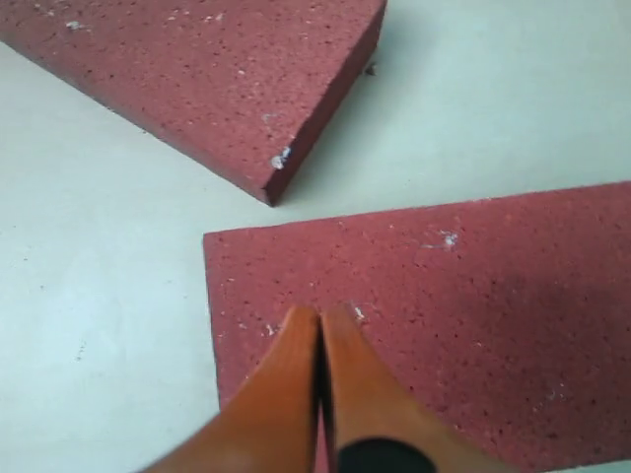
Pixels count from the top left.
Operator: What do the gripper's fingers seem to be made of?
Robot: Orange plastic
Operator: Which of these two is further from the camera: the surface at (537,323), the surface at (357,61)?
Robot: surface at (357,61)
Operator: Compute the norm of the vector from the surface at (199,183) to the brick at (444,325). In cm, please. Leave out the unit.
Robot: 15
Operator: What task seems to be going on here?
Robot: The gripper seems to be reaching for one of the red blocks, perhaps to pick it up.
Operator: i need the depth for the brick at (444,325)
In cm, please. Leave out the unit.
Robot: 21
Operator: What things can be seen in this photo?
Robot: Two red blocks, a pale surface, orange gripper fingers
